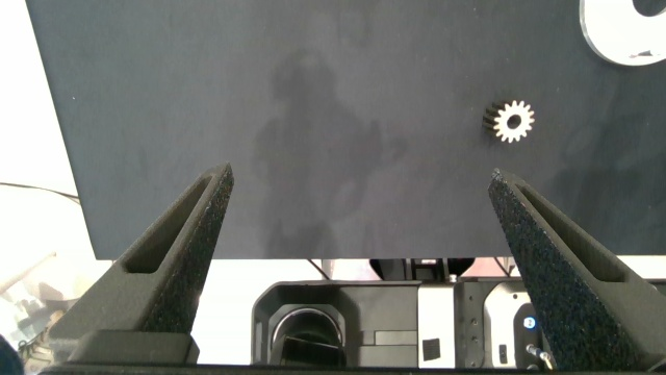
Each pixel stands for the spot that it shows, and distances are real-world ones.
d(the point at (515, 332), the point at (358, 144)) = 385 millimetres
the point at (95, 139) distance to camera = 346 millimetres
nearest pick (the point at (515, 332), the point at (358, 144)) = The point at (358, 144)
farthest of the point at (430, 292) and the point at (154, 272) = The point at (430, 292)
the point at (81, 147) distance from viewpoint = 348 millimetres
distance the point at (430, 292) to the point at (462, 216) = 141 millimetres
